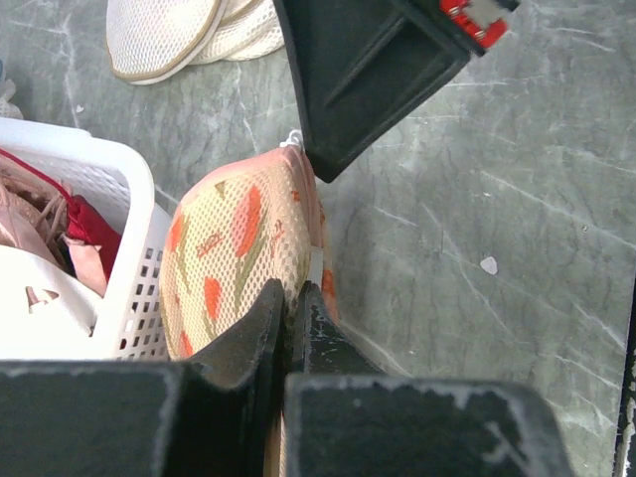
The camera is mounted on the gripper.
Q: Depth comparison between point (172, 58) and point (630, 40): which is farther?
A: Point (172, 58).
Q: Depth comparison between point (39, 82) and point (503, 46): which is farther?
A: Point (39, 82).
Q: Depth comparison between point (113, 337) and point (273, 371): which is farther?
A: Point (113, 337).
